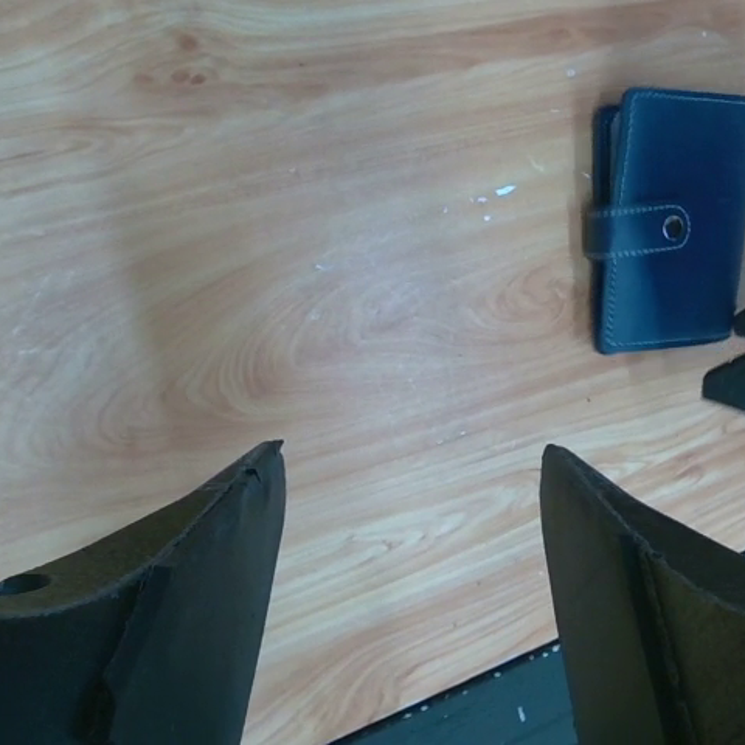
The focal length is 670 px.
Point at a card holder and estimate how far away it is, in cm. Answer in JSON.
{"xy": [677, 135], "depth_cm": 26.9}
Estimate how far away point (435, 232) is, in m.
0.260
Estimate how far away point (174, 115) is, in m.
0.219
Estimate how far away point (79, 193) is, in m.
0.214
